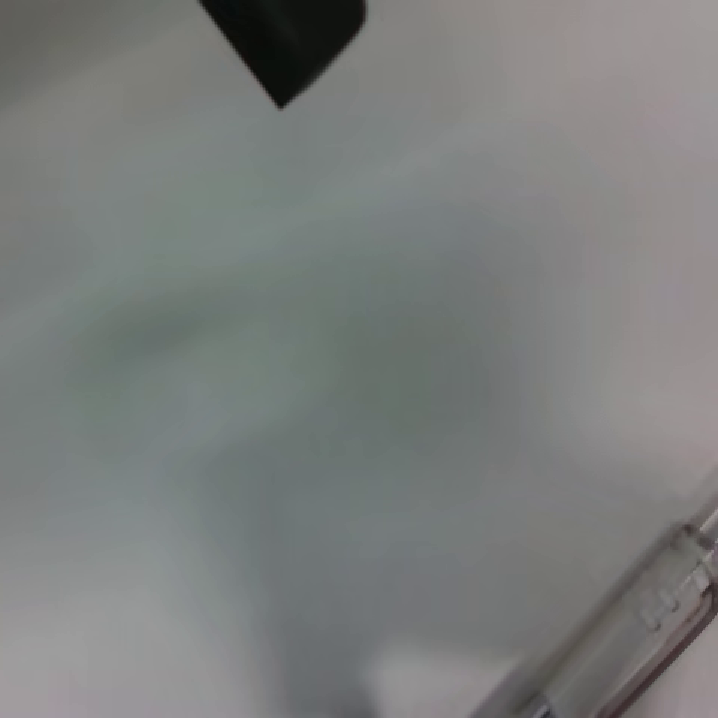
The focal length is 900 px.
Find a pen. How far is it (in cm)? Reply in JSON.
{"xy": [636, 621], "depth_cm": 18.0}
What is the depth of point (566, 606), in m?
0.181
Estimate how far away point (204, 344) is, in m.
0.184
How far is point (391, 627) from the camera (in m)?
0.184
